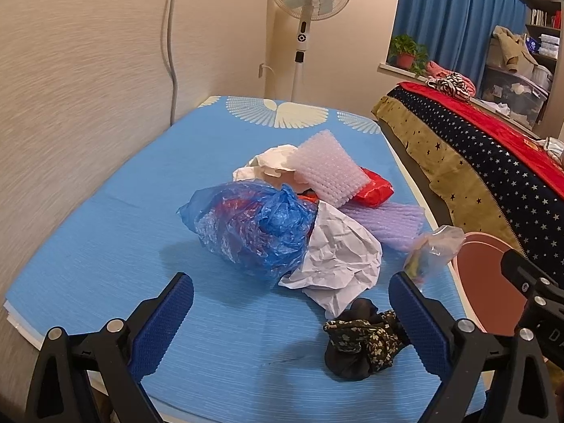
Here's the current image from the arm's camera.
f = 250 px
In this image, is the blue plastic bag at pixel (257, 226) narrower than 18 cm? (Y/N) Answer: Y
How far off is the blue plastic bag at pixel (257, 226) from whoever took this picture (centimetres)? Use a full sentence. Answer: From where the picture was taken, the blue plastic bag at pixel (257, 226) is about 17.7 cm away.
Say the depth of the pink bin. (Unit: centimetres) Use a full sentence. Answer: The camera sees the pink bin at a depth of 35.3 cm.
